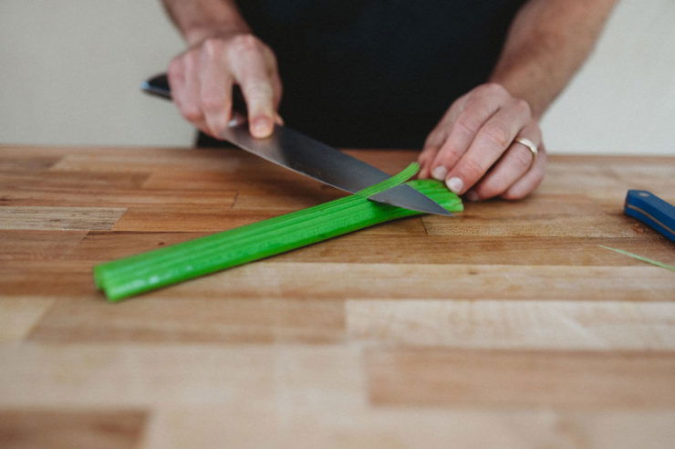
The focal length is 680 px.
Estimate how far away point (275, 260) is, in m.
0.474
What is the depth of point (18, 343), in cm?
39.4
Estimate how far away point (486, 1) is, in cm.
79.2
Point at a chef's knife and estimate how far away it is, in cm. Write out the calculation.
Pixel: (314, 160)
Endpoints: (141, 86), (451, 214)
Span in the image = √((451 - 141)² + (214 - 86)²) = 335 px
Real span ≈ 29.0 cm
Distance = focal length · real span / span in the image = 680 · 29.0 / 335 = 58.9 cm
